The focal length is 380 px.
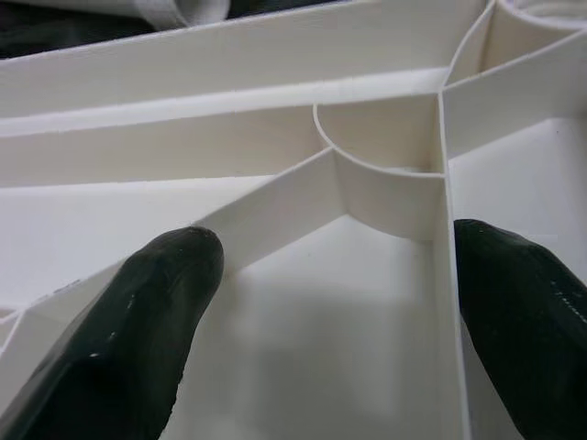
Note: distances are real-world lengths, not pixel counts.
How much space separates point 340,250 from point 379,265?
0.54 inches

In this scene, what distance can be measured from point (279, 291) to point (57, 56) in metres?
0.149

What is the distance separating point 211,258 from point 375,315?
0.049 m

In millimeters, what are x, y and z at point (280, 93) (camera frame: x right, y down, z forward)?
(-7, -53, 157)

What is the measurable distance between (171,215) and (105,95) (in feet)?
0.263

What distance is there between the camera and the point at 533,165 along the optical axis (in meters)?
0.113

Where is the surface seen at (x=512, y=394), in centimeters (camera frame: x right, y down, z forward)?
(3.8, 3.1, 6.5)

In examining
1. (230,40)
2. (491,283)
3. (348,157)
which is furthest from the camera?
(230,40)

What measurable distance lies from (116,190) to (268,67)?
8.7 cm

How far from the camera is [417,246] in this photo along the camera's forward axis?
0.366ft

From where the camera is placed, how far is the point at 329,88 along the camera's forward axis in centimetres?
14.9

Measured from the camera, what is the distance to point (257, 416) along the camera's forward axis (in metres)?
0.100

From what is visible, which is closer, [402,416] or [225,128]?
[402,416]

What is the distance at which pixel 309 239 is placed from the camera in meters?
0.125

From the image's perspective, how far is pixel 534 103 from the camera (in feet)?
0.370

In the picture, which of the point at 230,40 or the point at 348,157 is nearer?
the point at 348,157

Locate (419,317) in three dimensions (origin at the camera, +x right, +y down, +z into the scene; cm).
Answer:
(3.2, 2.6, 9.8)

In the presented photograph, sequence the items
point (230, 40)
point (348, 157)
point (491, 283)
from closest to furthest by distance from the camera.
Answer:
point (491, 283)
point (348, 157)
point (230, 40)

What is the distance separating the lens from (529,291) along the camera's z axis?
65 millimetres

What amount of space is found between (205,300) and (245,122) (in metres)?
0.066

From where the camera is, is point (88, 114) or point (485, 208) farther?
point (88, 114)

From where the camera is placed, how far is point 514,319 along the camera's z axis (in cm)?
6.7

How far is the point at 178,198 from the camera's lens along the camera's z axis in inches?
5.96
